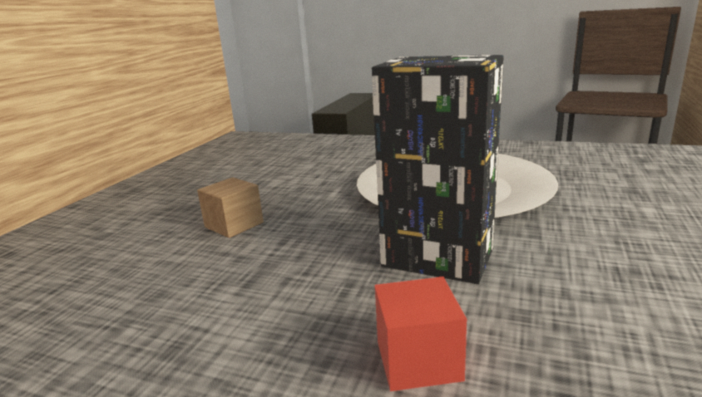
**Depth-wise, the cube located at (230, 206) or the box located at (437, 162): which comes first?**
box

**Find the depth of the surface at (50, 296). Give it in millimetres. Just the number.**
427

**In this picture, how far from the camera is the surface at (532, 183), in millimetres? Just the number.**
572

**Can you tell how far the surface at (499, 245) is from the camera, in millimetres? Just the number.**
460

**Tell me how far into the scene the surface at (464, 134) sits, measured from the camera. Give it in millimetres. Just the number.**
357

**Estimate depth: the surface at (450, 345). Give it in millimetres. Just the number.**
289

